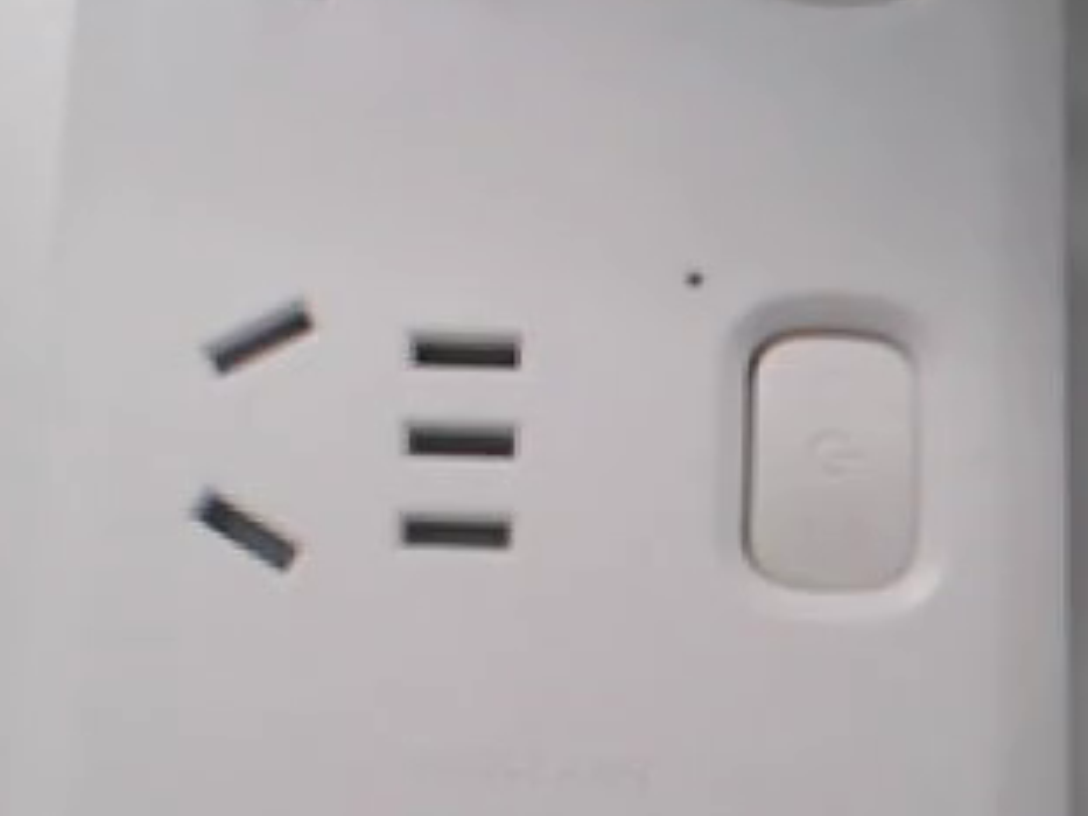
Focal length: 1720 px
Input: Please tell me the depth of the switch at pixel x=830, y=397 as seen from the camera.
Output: It's 0.114 metres away.
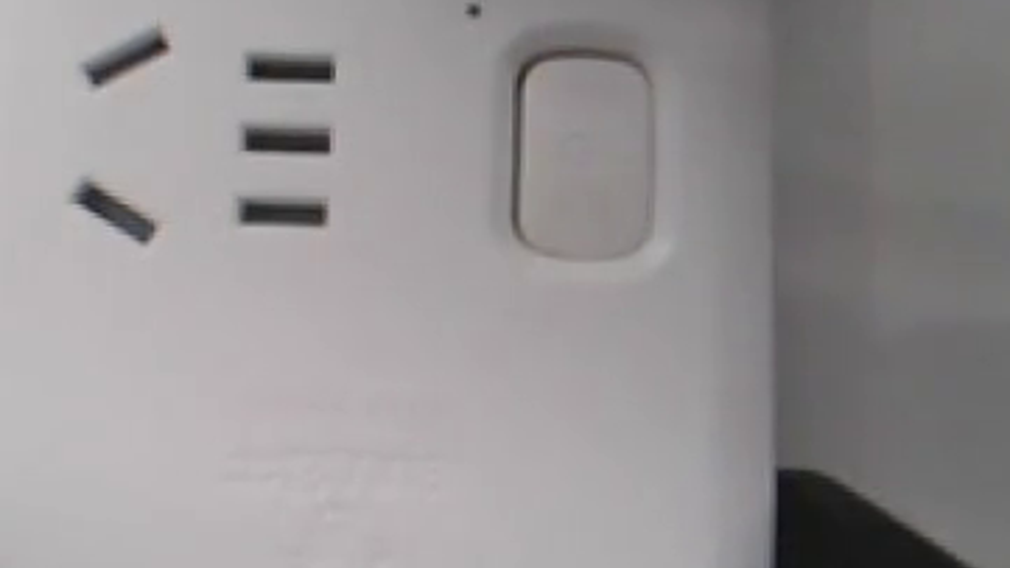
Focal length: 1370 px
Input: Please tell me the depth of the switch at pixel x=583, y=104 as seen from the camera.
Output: It's 0.114 metres away.
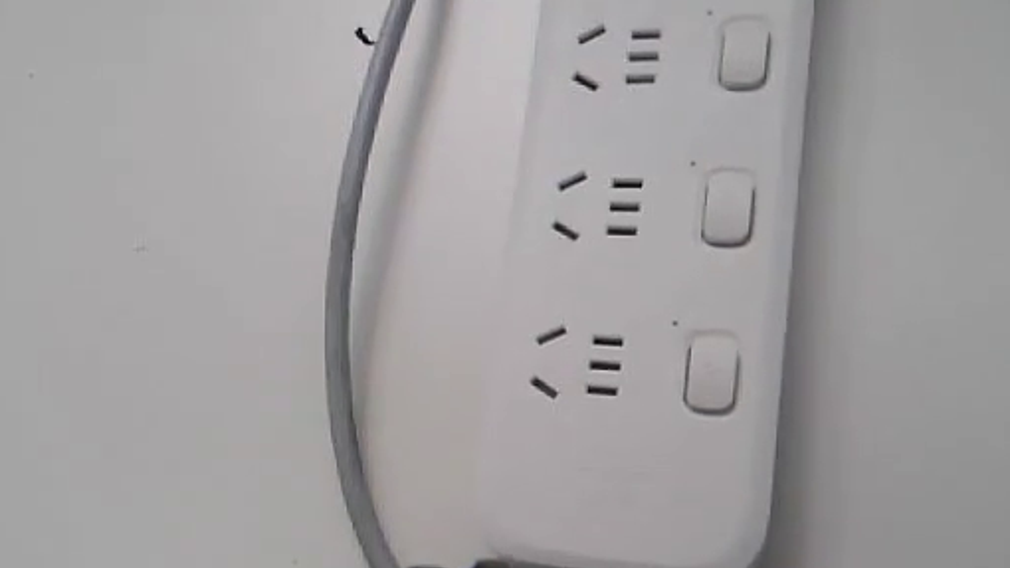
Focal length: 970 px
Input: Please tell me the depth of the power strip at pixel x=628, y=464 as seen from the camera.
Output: It's 0.228 metres away.
